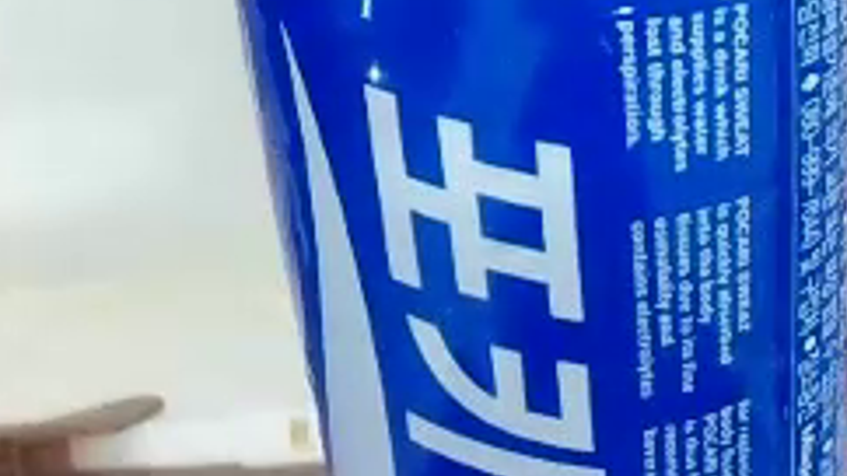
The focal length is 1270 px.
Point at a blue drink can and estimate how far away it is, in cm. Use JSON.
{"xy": [551, 40], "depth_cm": 8.2}
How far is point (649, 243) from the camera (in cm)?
8.9
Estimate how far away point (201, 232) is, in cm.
42.0
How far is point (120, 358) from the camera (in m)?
0.287
